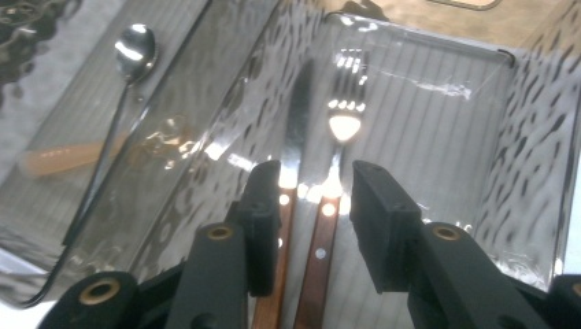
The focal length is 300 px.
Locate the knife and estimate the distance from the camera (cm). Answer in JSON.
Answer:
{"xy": [295, 129], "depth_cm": 21.7}

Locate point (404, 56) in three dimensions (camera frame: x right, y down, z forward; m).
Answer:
(0.089, -0.083, 0.230)

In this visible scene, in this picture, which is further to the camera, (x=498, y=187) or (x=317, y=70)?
(x=317, y=70)

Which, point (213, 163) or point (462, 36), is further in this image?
point (462, 36)

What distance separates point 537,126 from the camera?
0.158 m

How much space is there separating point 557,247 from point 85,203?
10.84 inches

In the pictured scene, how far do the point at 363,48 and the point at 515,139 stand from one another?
12.4 cm

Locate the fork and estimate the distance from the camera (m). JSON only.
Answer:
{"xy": [339, 137], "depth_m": 0.214}

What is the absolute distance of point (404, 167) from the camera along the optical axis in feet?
0.663

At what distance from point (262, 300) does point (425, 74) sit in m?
0.195

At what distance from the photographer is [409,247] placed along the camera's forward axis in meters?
0.069

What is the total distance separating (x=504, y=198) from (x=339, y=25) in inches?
6.89

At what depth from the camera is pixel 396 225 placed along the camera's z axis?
6.7 cm

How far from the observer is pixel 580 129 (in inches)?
5.05

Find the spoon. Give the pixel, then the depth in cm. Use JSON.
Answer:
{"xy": [133, 52], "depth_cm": 23.9}

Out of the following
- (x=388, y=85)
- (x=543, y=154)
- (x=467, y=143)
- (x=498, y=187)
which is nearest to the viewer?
(x=543, y=154)

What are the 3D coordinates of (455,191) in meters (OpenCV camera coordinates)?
(0.108, 0.017, 0.194)

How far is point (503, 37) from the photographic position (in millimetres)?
219

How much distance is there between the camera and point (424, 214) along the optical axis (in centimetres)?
19.1

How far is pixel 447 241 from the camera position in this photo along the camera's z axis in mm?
63
